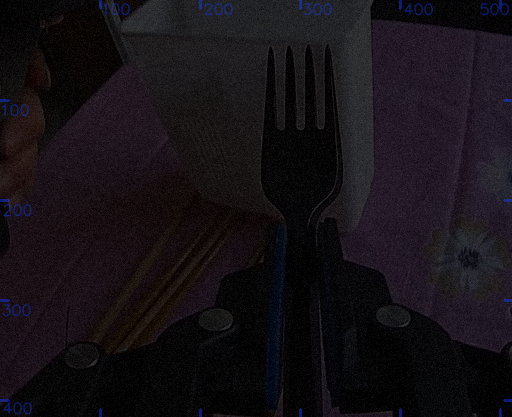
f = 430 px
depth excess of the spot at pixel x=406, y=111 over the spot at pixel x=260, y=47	17 centimeters
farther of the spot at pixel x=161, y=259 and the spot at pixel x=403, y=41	the spot at pixel x=403, y=41
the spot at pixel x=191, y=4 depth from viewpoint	25 centimeters
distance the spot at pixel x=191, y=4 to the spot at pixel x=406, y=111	21 centimeters
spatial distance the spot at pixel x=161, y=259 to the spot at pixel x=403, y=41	34 centimeters
